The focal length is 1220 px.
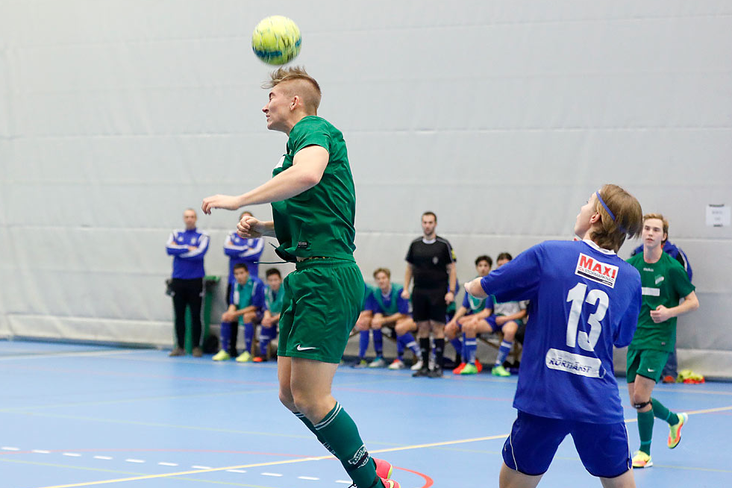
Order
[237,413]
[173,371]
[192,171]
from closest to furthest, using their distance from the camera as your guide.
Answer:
[237,413], [173,371], [192,171]

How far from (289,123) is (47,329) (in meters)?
16.1

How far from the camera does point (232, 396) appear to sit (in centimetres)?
1351

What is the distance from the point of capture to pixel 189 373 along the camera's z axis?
16.1m

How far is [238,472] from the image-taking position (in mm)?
8534

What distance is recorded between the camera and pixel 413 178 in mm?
17884

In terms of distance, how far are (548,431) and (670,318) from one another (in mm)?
5056

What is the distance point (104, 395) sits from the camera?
1345cm

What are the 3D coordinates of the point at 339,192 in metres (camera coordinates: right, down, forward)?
(-0.12, -0.24, 5.53)

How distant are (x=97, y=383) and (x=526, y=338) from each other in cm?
1068

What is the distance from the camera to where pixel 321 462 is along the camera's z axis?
358 inches

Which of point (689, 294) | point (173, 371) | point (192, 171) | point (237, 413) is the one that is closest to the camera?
point (689, 294)

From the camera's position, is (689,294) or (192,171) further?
(192,171)

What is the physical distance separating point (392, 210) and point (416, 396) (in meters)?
4.67

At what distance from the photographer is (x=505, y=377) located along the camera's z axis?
16.6 m

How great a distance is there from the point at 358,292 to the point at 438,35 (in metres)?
12.6

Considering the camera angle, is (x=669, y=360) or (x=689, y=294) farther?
(x=669, y=360)

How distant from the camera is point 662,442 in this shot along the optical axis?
10.7 metres

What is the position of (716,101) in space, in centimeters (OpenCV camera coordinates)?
(459, -187, 1626)

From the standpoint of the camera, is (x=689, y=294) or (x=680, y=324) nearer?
(x=689, y=294)

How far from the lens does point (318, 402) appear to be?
5.35 metres

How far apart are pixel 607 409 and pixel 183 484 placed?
4195mm

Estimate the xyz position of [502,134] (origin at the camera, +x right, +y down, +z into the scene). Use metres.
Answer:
(1.92, -1.54, 17.32)
